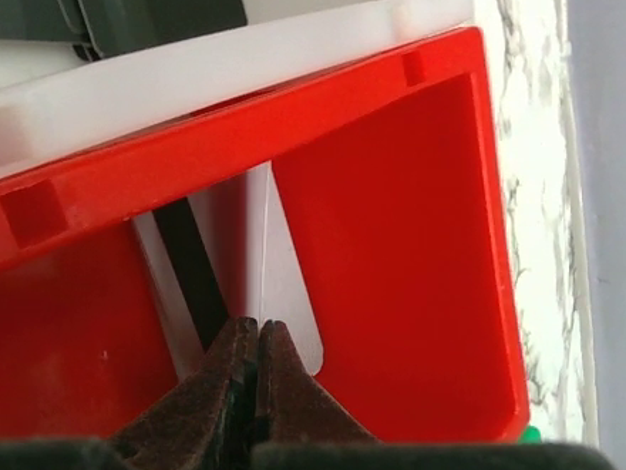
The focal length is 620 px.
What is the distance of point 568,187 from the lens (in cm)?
42.3

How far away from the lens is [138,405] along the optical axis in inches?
6.79

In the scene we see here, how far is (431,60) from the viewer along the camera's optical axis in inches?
5.46

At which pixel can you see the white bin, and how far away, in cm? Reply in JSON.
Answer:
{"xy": [53, 110], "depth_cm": 7.9}

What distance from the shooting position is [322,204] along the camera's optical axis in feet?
0.634

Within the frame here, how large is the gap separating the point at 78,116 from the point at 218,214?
0.347 ft

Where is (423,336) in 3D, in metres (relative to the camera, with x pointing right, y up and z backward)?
(0.033, -0.031, -0.187)

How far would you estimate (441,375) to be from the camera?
18.8 centimetres

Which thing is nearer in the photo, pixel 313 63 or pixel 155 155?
pixel 155 155

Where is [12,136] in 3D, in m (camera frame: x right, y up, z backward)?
(-0.038, 0.012, -0.076)

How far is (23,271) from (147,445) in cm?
9.2

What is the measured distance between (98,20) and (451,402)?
14.8 cm

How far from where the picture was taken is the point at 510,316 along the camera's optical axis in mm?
173

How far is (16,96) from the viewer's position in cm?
7.6

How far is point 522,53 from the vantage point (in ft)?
1.192

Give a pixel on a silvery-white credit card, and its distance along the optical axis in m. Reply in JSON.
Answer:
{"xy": [285, 285], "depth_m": 0.207}

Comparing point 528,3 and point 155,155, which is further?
point 528,3

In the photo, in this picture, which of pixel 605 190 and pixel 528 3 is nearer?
pixel 528 3

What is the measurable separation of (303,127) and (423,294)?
84 mm
